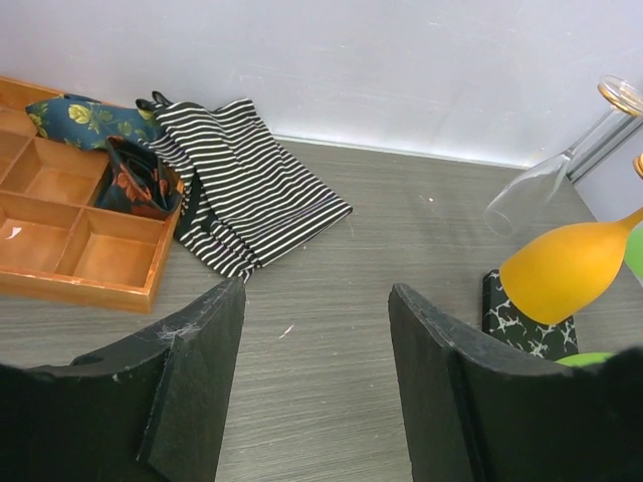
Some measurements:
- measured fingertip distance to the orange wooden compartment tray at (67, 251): 0.347 metres
